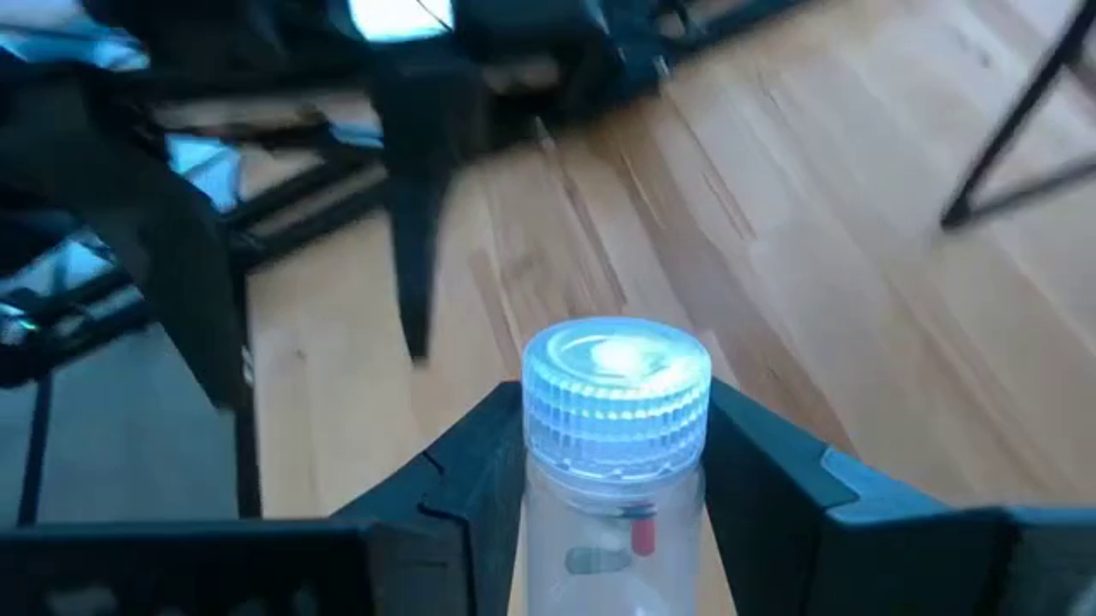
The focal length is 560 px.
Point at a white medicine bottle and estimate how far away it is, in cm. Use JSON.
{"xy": [619, 411], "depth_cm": 8.2}
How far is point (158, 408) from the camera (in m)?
1.61
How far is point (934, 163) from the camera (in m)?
0.37
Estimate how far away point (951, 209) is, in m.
0.35
